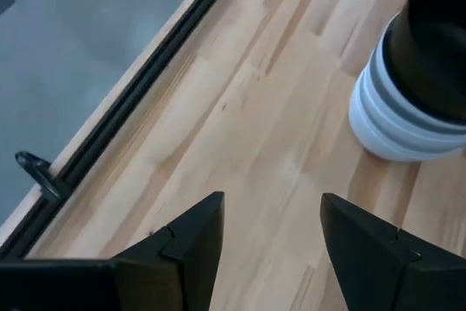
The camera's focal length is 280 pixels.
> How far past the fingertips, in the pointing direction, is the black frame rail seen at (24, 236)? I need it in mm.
Approx. 170 mm.
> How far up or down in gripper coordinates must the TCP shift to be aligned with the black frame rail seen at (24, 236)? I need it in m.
Down by 0.138 m.
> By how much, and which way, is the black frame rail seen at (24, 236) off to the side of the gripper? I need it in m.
Left by 0.273 m.
